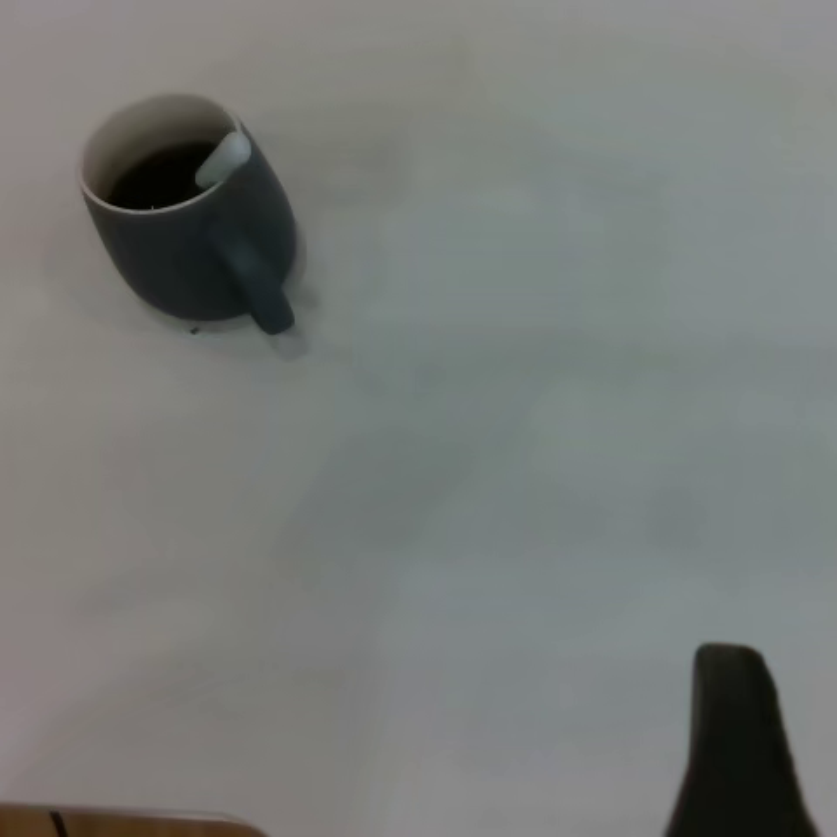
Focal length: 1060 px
What's the distance from my viewpoint to the cup at (183, 236)? Reply in plain English.
Depth: 52.9 centimeters.
Quick check: width of the cup at (183, 236)? Reply in plain English.
I'd put it at 9.5 centimeters.
